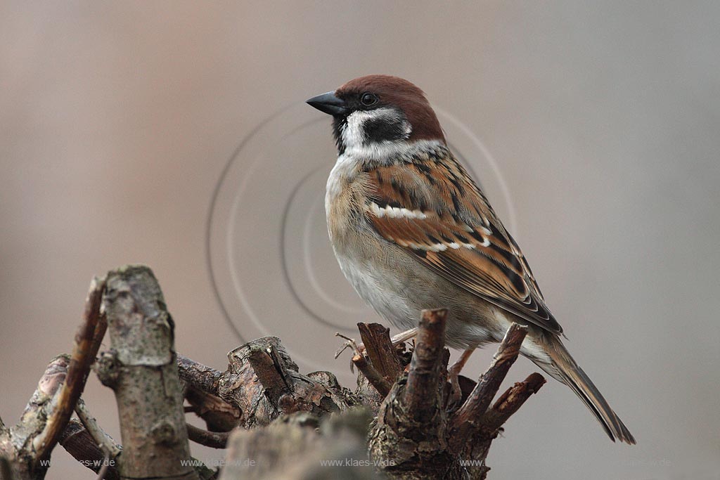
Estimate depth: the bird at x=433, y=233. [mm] About 285mm
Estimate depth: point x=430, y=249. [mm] About 281mm
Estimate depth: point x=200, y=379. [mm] About 239mm
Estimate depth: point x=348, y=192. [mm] About 295mm
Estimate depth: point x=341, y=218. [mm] About 291mm
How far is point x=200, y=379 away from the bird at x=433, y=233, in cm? About 8.0cm
